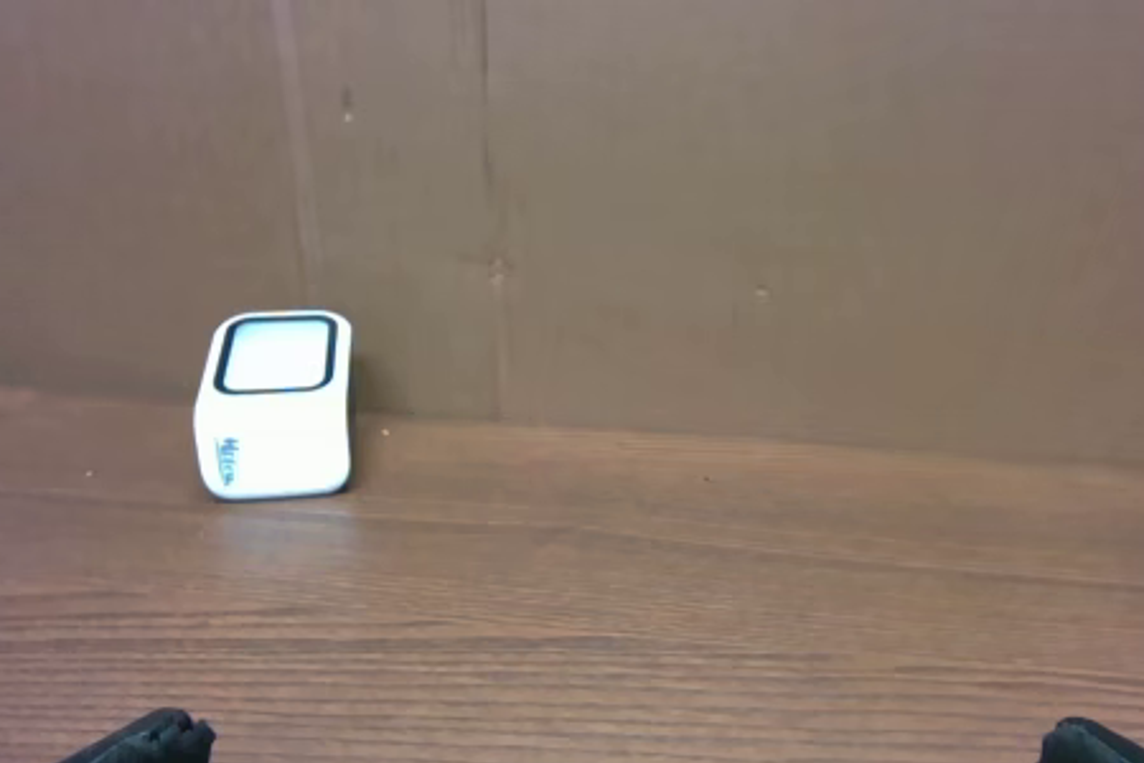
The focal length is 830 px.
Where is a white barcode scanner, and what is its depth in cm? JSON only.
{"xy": [275, 385], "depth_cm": 51.9}
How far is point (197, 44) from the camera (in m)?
0.557
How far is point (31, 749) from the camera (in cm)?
33.0
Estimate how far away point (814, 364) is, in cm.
60.4
